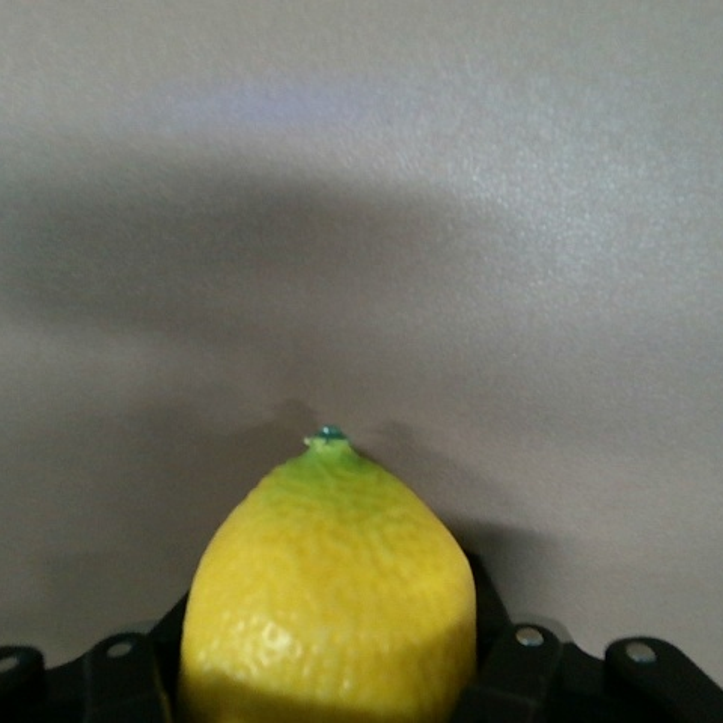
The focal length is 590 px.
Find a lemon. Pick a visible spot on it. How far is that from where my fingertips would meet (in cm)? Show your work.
Where the fingertips would meet: pixel (348, 576), depth ≈ 16.4 cm
Lemon: pixel (330, 613), depth ≈ 9.7 cm
Ahead = object depth - fingertip depth = 9.7 - 16.4 = -6.7 cm
Right of the fingertips ≈ 0.1 cm
Down from the fingertips ≈ -1.8 cm
Total distance = √(ahead² + right² + down²) = √((-6.7)² + 0.1² + (-1.8)²) = 6.9 cm
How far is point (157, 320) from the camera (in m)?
0.130
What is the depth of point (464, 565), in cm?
12.1
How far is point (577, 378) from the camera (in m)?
0.134
